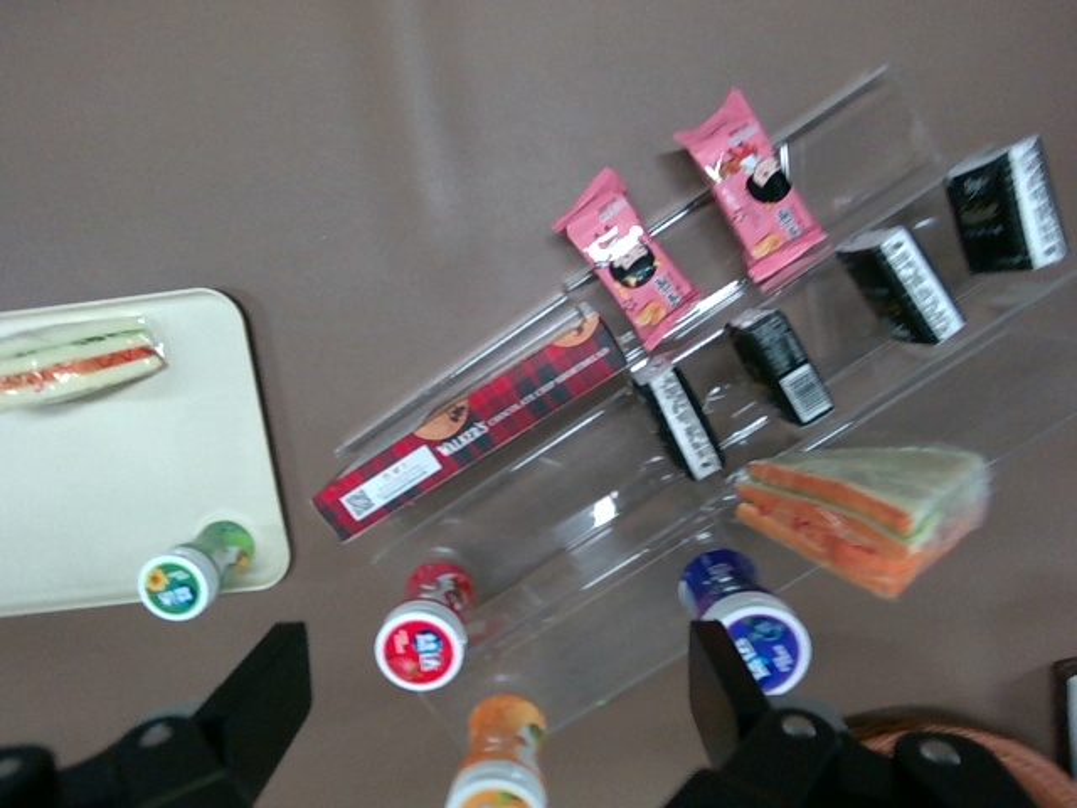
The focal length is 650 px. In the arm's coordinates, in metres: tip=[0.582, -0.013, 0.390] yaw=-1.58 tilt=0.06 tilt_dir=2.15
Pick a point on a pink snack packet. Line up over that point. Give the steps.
Pink snack packet: at (645, 281)
Where the gripper would land: (553, 415)
Gap right in the image ≈ 0.066 m
Gap up in the image ≈ 0.089 m
Image right, in the arm's axes = (cos(yaw), sin(yaw)) = (cos(-1.58), sin(-1.58)) = (-0.009, -1.000)
Image up, in the arm's axes = (-sin(yaw), cos(yaw)) = (1.000, -0.009)
Move = gap right × image right + gap up × image up = 0.066 × (-0.009, -1.000) + 0.089 × (1.000, -0.009) = (0.088, -0.067) m
Goal = tip + move = (0.582, -0.013) + (0.088, -0.067) = (0.670, -0.080) m
Distance to move = √(0.088² + (-0.067)²) = 0.111 m
Lined up before moving (within 0.02 m)? 0.111 ≥ 0.02, so no
